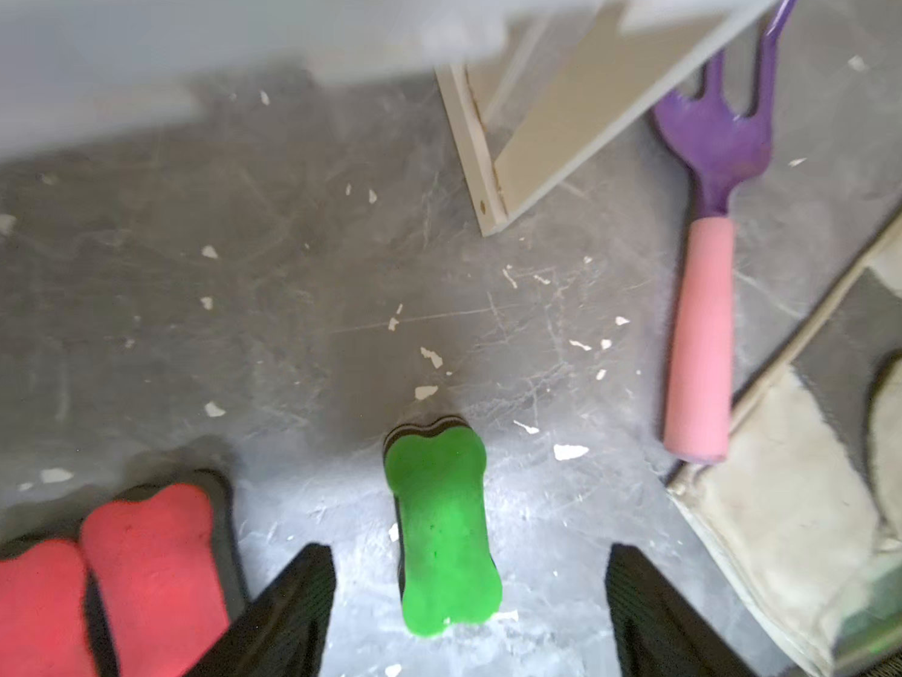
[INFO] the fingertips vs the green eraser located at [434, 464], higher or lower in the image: lower
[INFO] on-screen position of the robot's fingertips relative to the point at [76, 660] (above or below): above
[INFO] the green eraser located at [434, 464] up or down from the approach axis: down
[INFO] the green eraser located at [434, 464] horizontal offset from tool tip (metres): left by 0.01
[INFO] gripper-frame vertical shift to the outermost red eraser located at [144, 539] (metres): down by 0.03
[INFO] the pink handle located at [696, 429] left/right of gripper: right
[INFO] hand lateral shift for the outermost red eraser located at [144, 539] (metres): left by 0.11
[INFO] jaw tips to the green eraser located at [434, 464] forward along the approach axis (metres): 0.05
